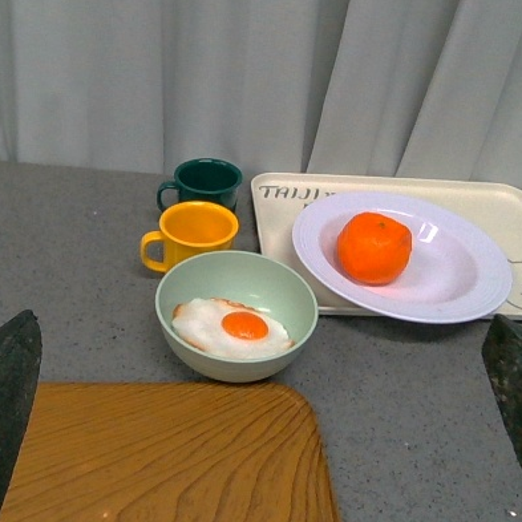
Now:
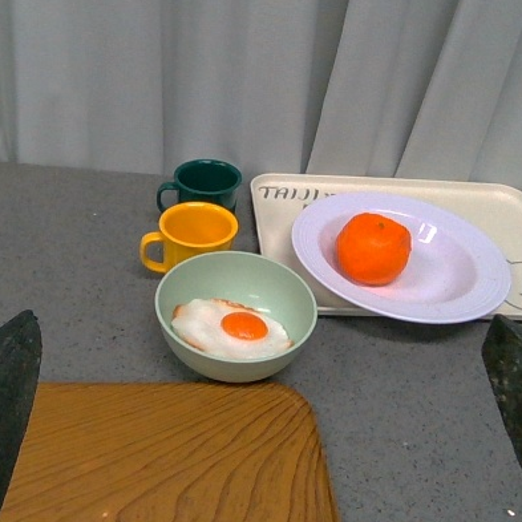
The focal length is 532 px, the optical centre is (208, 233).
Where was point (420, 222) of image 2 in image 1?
[421, 221]
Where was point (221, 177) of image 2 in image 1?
[221, 176]
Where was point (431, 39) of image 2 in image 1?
[432, 38]
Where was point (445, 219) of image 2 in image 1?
[446, 219]
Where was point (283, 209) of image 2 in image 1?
[284, 208]
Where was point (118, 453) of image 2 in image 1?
[119, 453]
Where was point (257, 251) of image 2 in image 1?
[257, 251]
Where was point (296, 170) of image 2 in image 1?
[297, 170]
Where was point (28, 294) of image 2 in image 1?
[28, 293]
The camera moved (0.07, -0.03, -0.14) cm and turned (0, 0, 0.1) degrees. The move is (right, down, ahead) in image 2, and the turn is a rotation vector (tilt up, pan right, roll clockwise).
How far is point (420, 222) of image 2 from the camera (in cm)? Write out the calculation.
Match in image 1: (421, 221)
Lens distortion: small
Without the rotation = (421, 221) rotated by (0, 0, -0.1) degrees = (421, 221)
Disparity in x = 421 − 420 = 1 px, too small to triangulate
Depth ≈ 63.0 cm
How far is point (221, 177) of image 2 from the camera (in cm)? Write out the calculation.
Match in image 1: (221, 176)
Lens distortion: small
Without the rotation = (221, 176) rotated by (0, 0, -0.1) degrees = (221, 176)
Disparity in y = 176 − 177 = -1 px, too small to triangulate
Depth ≈ 62.0 cm
